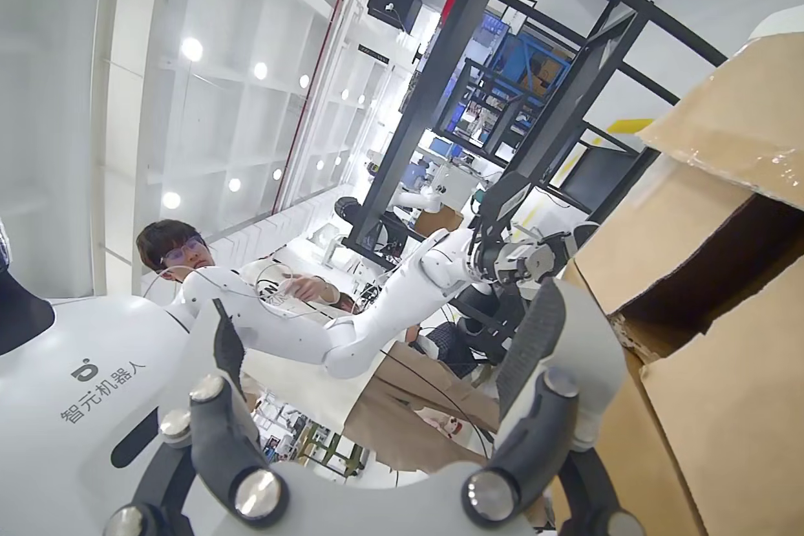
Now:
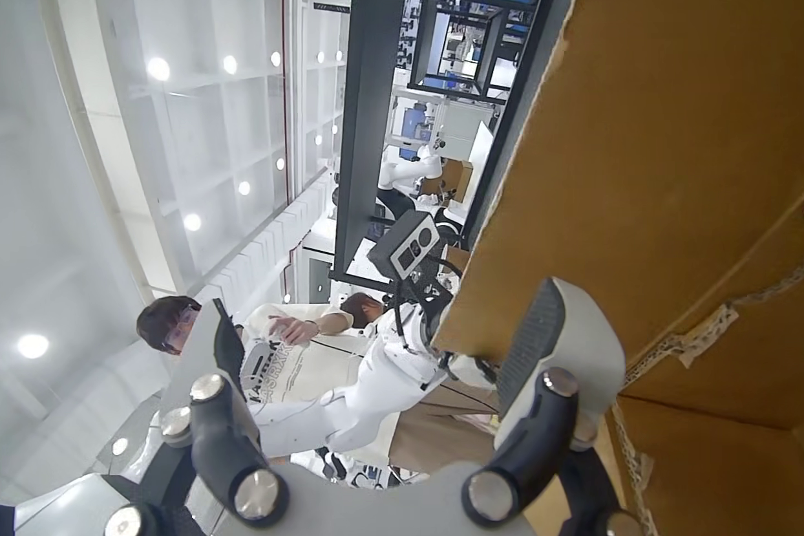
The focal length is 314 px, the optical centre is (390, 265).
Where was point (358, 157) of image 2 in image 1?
[399, 148]
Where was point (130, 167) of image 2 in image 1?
[133, 127]
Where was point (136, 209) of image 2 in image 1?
[122, 168]
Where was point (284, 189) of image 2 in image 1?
[272, 199]
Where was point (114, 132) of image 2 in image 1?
[131, 90]
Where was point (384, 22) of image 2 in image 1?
[445, 62]
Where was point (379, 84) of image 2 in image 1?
[426, 104]
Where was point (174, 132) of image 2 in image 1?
[186, 110]
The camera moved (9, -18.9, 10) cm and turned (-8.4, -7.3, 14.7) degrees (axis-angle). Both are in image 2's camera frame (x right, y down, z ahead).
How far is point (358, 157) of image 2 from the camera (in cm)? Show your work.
In image 1: (399, 148)
Lens distortion: small
Without the rotation = (399, 148) rotated by (8.4, 7.3, -14.7) degrees = (402, 88)
Disparity in y = 88 - 157 = -69 px
Pixels from centre = 88 - 265 = -177 px
Depth = (focal length × move down - pixels from centre × move ahead) / disparity = (314 × (-18.9) - (-177) × 10) / (-69) = (-5934.6 - (-1770)) / (-69) = -4164.6 / (-69) = 60.4 cm
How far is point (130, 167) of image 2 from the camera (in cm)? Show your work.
In image 1: (133, 127)
Lens distortion: too large to triangulate
Depth ≈ 288.8 cm
